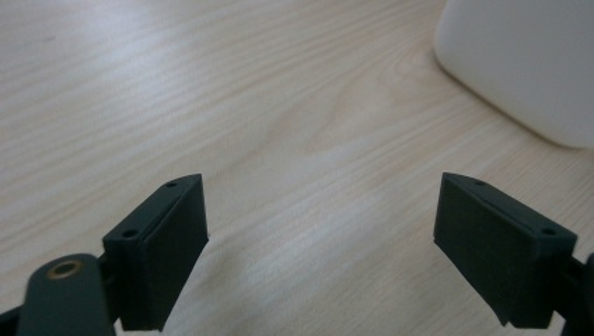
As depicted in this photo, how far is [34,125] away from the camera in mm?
147

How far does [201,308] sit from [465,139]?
0.14m

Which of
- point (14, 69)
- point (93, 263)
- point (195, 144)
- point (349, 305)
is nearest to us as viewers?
point (93, 263)

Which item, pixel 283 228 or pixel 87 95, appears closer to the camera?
pixel 283 228

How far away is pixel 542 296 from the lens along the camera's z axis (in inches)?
2.44

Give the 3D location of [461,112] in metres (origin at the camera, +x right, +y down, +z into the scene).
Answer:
(0.087, -0.030, 0.160)

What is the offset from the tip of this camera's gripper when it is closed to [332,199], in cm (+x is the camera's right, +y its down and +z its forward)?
(0.6, 0.6, 1.9)

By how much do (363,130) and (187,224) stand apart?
10.0 centimetres

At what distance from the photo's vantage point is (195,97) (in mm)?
160

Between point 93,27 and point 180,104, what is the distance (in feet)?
0.29

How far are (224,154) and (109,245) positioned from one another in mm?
84

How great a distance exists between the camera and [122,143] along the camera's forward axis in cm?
14.4

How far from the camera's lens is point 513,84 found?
148 millimetres

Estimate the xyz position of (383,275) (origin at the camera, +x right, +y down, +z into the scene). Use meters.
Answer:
(0.033, 0.041, 0.117)

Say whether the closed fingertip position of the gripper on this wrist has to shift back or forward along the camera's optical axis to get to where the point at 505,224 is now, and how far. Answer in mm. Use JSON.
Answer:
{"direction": "back", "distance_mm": 47}

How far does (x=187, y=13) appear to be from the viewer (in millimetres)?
196

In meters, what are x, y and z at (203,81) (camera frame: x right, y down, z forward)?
(-0.051, -0.047, 0.166)

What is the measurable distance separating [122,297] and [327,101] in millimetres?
127

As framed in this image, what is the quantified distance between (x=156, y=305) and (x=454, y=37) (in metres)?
0.18

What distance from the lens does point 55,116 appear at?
15.0cm

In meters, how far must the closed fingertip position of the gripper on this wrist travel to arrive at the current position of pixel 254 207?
0.03

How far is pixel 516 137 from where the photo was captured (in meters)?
0.15

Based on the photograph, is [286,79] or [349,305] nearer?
[349,305]

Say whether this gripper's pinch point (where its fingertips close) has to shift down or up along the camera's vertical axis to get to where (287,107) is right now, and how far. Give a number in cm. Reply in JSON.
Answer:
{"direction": "up", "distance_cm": 3.9}

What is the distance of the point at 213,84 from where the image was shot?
0.17 m

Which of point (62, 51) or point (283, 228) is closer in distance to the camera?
point (283, 228)

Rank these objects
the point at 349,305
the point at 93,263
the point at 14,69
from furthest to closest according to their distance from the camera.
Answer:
the point at 14,69 > the point at 349,305 > the point at 93,263
